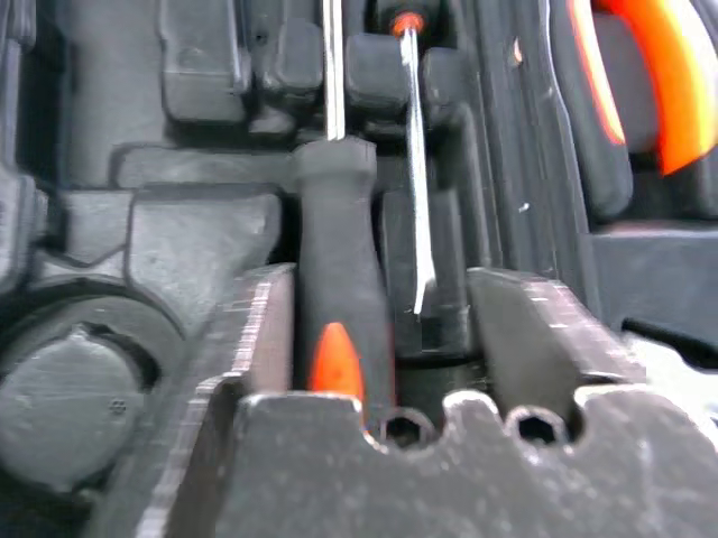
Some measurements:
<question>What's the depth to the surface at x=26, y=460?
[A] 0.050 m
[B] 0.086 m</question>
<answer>[B]</answer>
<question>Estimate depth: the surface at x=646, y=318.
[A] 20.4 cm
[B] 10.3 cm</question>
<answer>[B]</answer>
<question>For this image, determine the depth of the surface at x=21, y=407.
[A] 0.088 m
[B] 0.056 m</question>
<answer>[A]</answer>
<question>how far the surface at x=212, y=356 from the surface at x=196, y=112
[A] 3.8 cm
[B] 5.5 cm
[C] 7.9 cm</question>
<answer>[C]</answer>
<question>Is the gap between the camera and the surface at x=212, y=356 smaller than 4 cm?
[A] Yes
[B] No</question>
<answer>[B]</answer>
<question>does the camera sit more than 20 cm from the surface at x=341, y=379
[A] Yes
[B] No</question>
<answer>[B]</answer>
